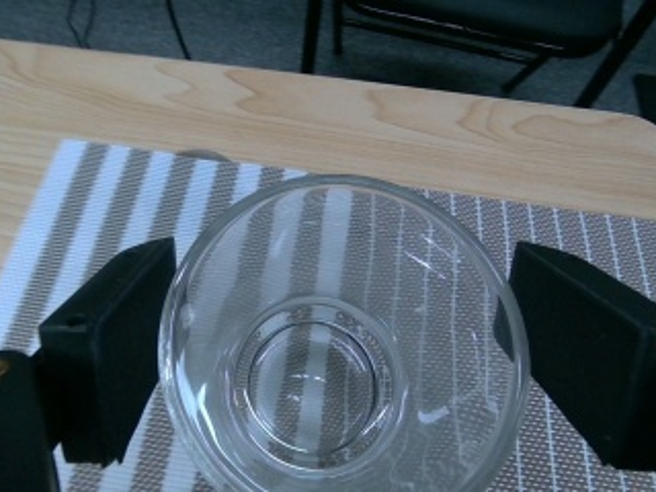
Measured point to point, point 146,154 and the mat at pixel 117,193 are 2.6 centimeters apart.
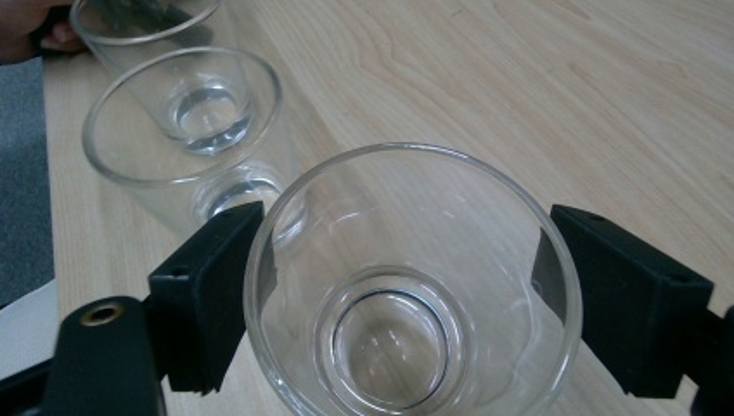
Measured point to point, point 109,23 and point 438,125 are 19.7 centimeters apart.
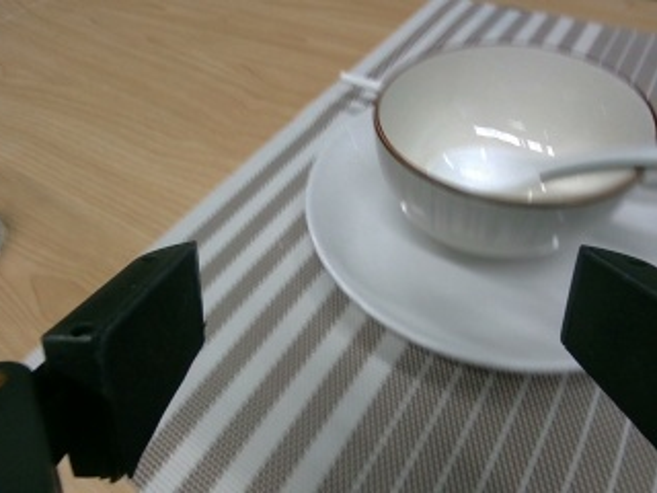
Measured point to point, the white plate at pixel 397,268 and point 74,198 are 21.0 centimeters apart.
